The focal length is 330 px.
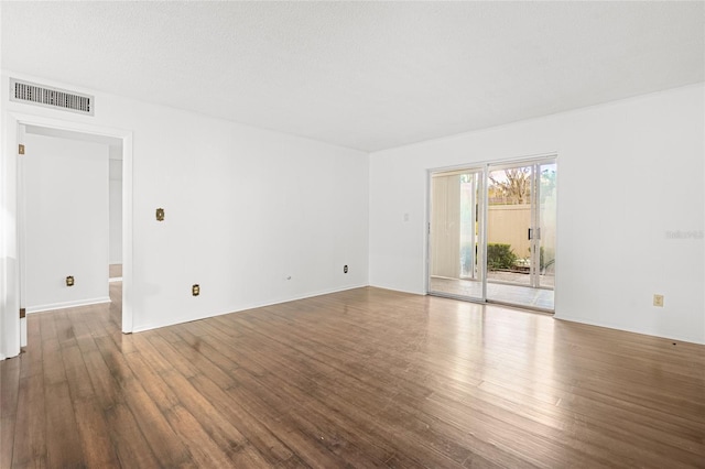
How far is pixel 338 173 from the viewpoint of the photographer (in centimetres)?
598

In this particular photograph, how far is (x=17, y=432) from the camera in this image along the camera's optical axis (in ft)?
6.24

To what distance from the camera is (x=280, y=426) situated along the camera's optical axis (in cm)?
197

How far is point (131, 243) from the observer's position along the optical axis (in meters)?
3.71

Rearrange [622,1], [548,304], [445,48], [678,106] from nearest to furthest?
[622,1], [445,48], [678,106], [548,304]

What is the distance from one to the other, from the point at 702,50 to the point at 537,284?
4.27m

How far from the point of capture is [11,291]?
3066 mm

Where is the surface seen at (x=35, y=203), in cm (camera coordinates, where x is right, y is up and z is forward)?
(-441, 44, 459)

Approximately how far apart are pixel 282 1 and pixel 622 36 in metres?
2.44

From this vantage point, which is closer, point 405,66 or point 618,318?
point 405,66

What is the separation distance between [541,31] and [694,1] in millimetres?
821

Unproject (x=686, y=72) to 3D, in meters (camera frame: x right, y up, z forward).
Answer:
(3.08, 1.50, 3.03)

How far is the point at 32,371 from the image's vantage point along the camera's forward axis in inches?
107

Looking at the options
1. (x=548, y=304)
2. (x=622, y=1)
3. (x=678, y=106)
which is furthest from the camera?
(x=548, y=304)

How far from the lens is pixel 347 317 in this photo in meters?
4.30

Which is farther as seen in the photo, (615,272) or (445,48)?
(615,272)

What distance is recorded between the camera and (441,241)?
6207 millimetres

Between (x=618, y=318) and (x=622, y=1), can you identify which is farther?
(x=618, y=318)

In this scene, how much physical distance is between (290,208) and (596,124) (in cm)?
420

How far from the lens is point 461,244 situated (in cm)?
606

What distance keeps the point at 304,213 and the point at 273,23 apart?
3.36 meters

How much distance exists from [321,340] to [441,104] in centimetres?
298

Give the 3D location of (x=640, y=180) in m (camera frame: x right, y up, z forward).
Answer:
(3.20, 0.61, 3.66)
